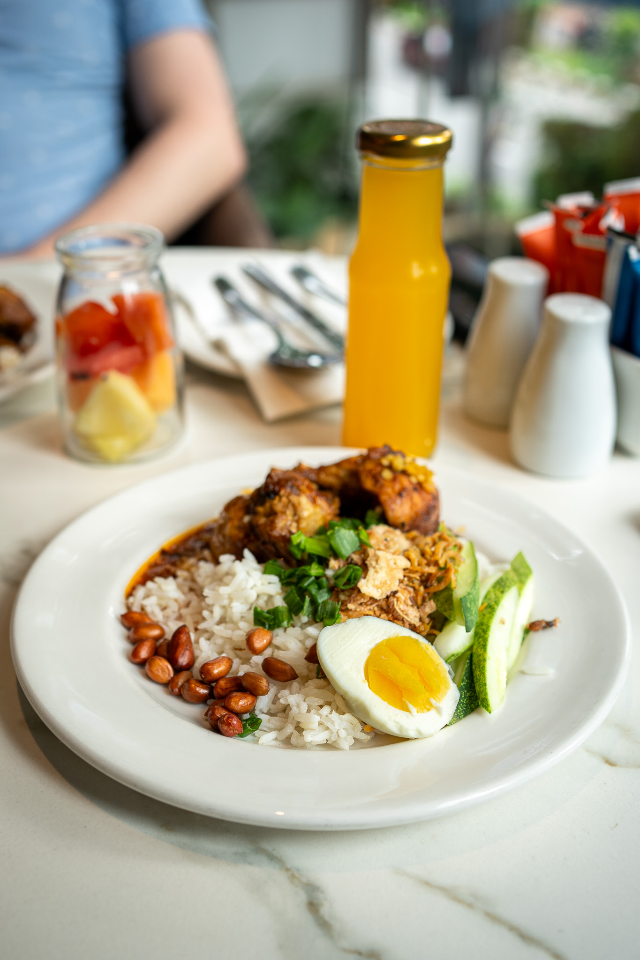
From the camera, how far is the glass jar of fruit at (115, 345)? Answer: About 68.2 cm.
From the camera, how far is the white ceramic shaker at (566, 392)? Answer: About 67.3 cm.
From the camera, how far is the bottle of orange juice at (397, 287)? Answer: About 64.8 cm.
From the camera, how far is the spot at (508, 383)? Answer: About 73.3 cm.
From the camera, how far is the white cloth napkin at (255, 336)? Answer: About 79.1 cm.
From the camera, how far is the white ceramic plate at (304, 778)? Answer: About 48.9 cm.
